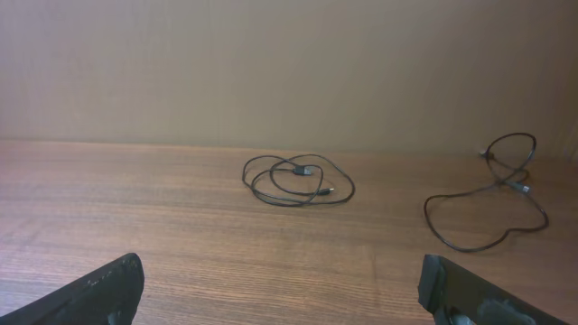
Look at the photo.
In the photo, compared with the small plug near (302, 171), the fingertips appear lower.
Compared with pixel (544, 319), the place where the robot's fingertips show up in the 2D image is higher.
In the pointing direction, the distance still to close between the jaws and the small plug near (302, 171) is 0.42 meters.
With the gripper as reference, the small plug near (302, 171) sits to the right.
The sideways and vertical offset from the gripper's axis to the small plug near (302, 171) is 0.03 meters to the right and 0.17 meters down.
